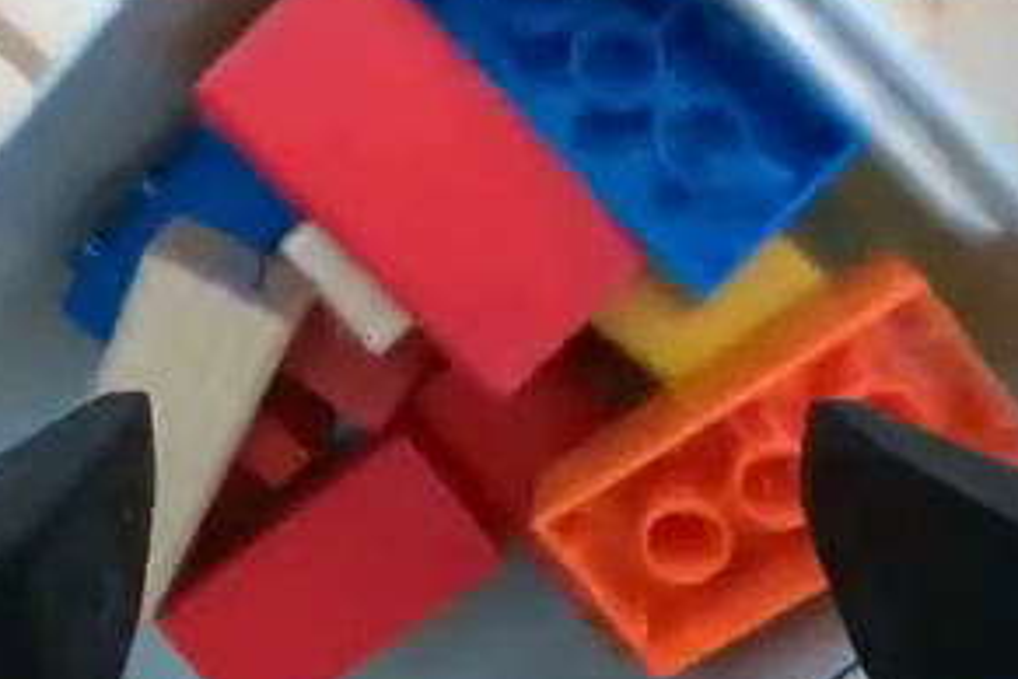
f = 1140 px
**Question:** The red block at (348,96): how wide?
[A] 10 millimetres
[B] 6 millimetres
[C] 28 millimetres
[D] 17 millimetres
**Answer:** C

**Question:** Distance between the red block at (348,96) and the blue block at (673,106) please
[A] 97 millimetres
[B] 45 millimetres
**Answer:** B

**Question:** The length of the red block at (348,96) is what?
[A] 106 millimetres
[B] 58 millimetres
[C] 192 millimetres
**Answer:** B

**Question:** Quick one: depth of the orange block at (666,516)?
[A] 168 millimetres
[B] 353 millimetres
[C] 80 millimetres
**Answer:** A

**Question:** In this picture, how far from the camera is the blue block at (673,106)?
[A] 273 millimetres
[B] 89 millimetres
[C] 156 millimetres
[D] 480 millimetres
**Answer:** C

